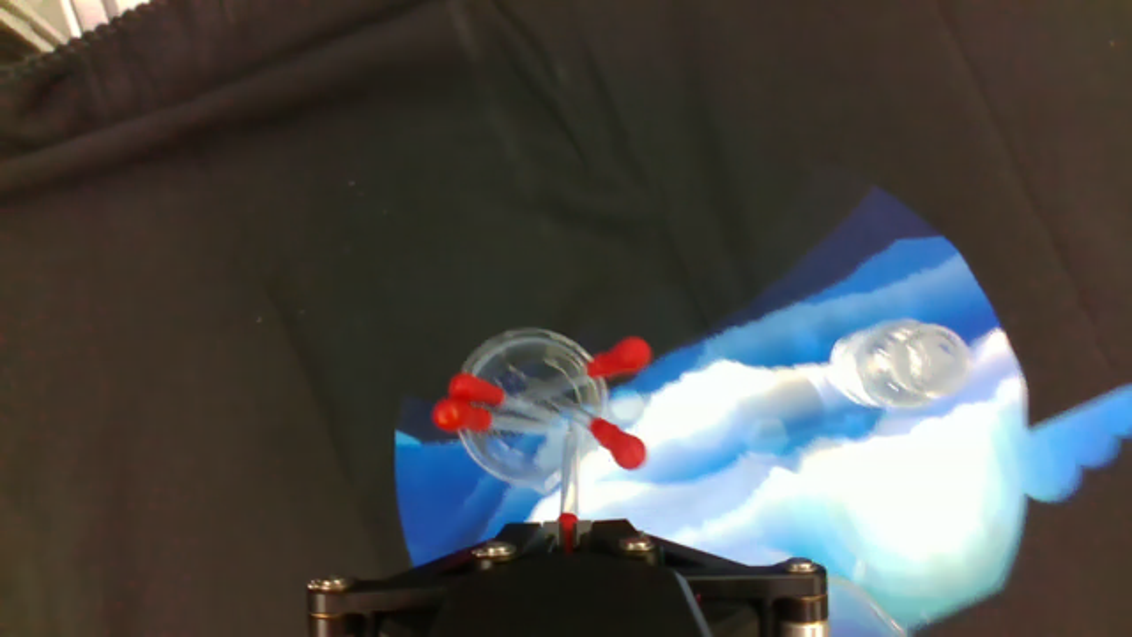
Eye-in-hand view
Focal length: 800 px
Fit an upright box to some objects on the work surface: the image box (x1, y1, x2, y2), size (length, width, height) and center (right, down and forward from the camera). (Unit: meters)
- clear glass cup: [830, 320, 971, 409]; [0.045, 0.043, 0.068]; [0.179, 0.025, 0.433] m

